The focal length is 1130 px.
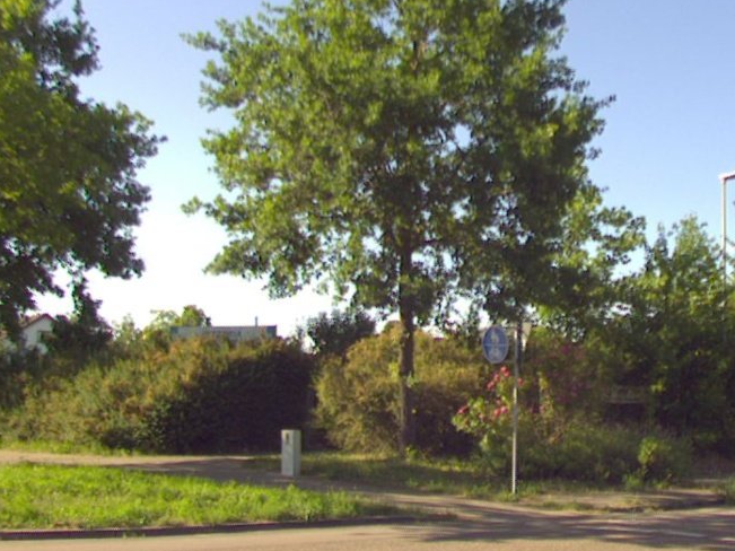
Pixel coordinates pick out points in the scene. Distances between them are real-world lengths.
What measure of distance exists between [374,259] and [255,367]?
7.49 meters

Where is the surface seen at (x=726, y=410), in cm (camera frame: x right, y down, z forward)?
(880, 321, 2698)

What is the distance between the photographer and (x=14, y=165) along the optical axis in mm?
18005

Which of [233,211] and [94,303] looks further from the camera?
[94,303]

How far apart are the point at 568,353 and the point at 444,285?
369 cm

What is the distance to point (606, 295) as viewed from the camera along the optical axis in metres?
22.7

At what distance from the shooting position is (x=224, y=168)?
2012cm

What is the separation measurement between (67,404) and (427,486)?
1238cm

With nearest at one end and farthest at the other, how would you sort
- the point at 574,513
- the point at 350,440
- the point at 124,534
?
the point at 124,534 → the point at 574,513 → the point at 350,440

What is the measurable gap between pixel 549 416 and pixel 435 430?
7.96 ft

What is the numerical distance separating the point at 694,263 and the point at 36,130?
54.3 feet

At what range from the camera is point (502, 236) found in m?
20.8

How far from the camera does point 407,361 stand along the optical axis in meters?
22.2

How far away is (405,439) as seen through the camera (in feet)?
72.4

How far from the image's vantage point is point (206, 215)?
23.7 meters

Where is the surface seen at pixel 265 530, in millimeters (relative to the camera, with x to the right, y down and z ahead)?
(-1238, 3051, 13764)

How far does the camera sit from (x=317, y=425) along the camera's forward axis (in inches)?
975

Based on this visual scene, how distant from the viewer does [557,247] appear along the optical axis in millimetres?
18852

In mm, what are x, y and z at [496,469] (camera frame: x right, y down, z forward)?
(2335, 3409, 20091)

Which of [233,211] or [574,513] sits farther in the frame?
[233,211]

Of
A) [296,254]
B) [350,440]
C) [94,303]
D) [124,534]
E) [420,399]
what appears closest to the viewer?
[124,534]

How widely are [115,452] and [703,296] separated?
14.6 meters
